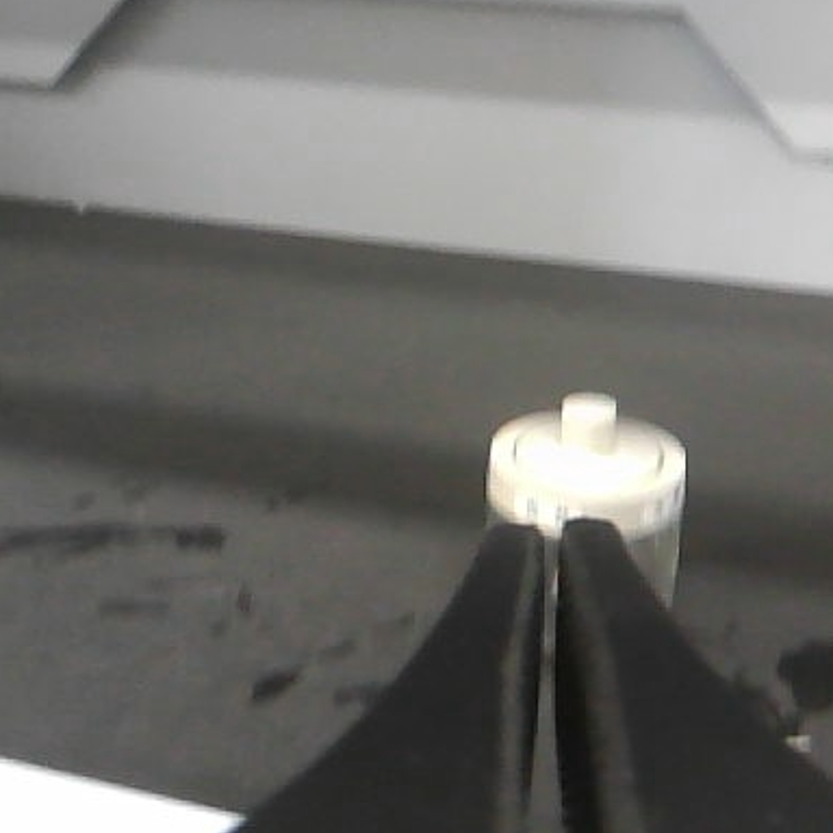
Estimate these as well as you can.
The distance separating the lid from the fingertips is 303 millimetres.
